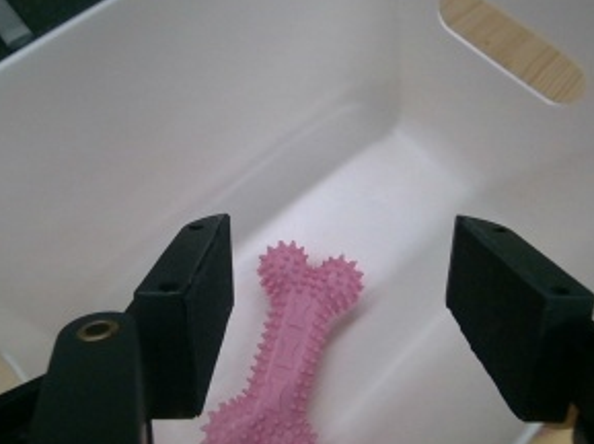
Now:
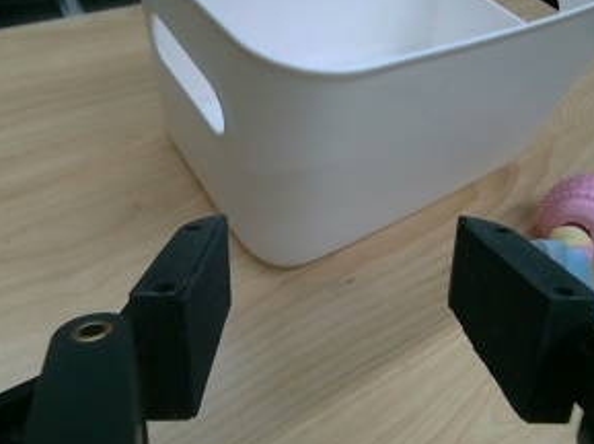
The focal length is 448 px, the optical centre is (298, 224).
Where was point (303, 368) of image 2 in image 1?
out of view
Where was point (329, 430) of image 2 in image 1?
out of view
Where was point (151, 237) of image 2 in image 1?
out of view
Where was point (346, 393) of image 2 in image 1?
out of view
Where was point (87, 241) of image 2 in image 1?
out of view
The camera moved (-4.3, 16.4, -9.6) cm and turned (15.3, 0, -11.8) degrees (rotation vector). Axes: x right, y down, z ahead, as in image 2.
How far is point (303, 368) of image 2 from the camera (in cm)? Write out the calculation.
Same point in image 1: out of view, so can't triangulate
Estimated depth ≈ 24.0 cm
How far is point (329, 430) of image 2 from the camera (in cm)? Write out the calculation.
Same point in image 1: out of view, so can't triangulate
Estimated depth ≈ 22.3 cm
